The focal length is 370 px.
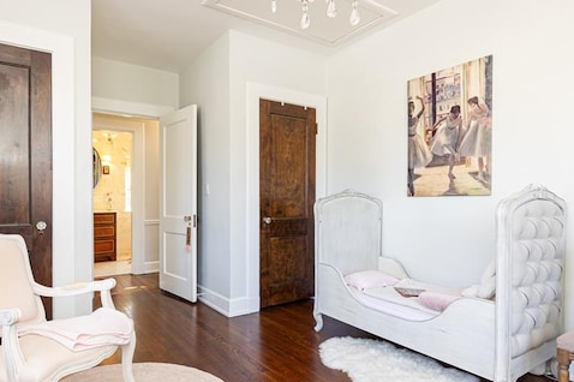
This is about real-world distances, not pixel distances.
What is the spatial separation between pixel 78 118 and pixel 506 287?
2.84m

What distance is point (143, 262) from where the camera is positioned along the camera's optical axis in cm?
541

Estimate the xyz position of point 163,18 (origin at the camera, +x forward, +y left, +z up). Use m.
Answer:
(3.27, 1.10, 1.52)

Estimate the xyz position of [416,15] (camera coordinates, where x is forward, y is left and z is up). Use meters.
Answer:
(3.30, -1.08, 1.48)

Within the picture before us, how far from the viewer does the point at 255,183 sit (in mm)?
3654

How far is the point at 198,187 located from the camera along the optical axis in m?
4.08

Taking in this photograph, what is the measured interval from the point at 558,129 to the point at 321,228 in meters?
1.67

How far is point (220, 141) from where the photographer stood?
3.67 m

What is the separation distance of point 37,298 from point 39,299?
11mm

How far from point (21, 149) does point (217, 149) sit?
1740 millimetres

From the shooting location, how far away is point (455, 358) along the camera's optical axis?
210 centimetres

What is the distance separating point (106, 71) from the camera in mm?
4109

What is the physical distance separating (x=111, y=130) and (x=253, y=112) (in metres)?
2.64

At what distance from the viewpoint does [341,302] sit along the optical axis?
9.23 feet

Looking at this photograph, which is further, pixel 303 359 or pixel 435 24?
pixel 435 24

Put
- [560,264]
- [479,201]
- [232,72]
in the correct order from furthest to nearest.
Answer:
[232,72], [479,201], [560,264]

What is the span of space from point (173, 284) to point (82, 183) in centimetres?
192

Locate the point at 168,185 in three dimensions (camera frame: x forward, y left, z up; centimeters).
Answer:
(426, 140, 6)

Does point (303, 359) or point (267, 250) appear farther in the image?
point (267, 250)

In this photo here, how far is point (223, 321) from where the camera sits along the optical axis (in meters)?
3.28

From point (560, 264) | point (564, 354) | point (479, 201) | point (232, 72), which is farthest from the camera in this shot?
point (232, 72)

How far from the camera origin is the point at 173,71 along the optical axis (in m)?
4.53

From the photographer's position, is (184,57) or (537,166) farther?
(184,57)
